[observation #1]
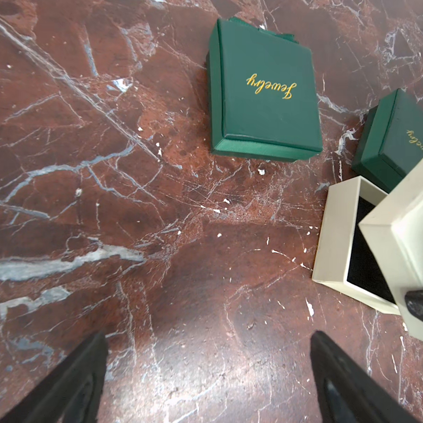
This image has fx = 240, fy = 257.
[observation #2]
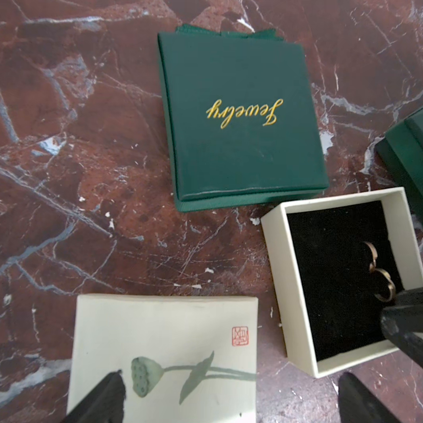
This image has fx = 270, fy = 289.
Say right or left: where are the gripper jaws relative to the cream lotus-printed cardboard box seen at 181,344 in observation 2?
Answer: Right
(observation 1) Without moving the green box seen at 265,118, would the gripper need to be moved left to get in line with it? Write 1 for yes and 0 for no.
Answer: 0
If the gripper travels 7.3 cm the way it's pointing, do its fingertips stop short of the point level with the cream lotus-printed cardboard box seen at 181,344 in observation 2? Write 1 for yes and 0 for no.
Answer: 0
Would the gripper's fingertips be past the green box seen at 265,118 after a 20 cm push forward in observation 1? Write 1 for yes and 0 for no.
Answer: 1
